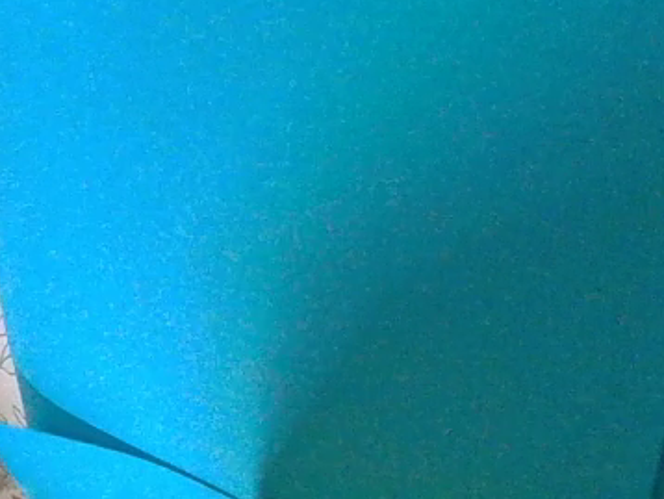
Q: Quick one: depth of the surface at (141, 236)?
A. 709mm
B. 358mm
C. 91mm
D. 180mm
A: C.
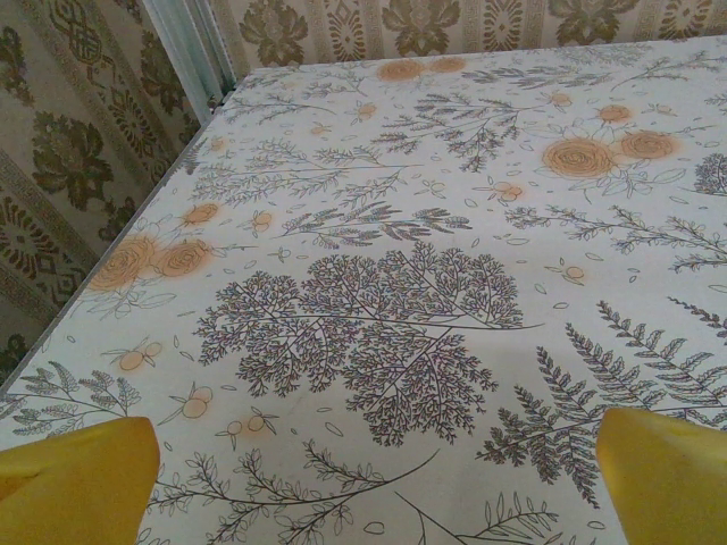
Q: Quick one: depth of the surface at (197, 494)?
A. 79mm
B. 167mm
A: B.
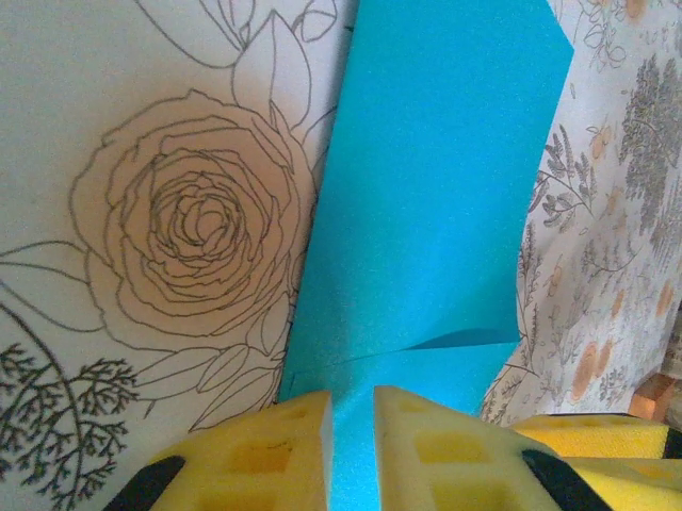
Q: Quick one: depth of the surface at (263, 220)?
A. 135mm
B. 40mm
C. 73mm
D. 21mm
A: C.
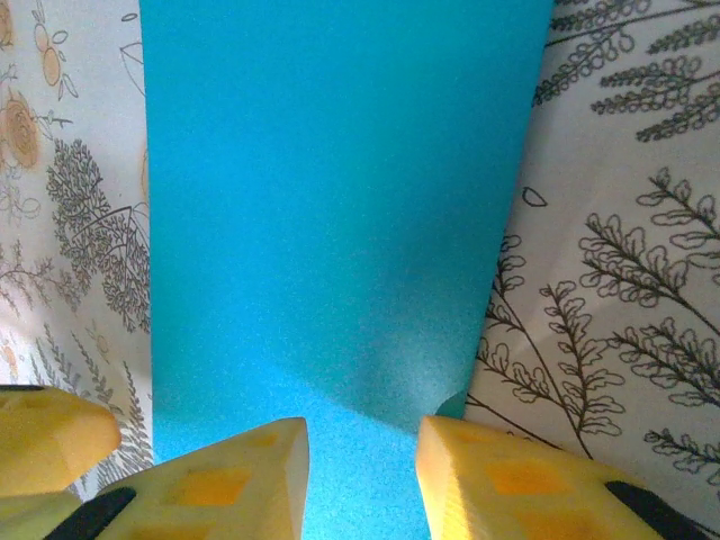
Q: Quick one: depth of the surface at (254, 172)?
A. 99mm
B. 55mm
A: A.
